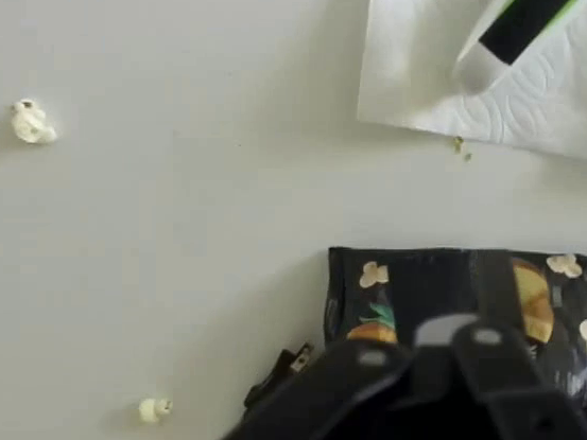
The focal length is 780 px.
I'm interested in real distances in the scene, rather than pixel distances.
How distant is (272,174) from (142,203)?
0.080 metres

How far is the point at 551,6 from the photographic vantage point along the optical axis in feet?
1.155

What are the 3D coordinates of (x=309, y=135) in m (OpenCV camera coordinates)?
(0.010, -0.049, 0.453)

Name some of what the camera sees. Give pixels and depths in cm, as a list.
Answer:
- dark bag (438, 283): 43.2 cm

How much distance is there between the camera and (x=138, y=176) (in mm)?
480

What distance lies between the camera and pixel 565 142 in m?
0.421

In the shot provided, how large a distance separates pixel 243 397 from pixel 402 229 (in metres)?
0.147

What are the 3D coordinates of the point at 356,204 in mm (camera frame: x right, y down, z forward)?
(37, -9, 456)

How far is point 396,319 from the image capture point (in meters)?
0.426

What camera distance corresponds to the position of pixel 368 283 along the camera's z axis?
1.438ft

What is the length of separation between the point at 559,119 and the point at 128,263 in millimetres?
269

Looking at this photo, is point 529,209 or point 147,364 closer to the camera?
point 529,209

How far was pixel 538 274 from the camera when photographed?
427 millimetres

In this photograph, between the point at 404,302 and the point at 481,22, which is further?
the point at 404,302

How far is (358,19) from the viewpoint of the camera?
1.421 ft

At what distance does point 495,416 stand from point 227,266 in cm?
39.0

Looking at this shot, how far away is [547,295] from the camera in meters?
0.421
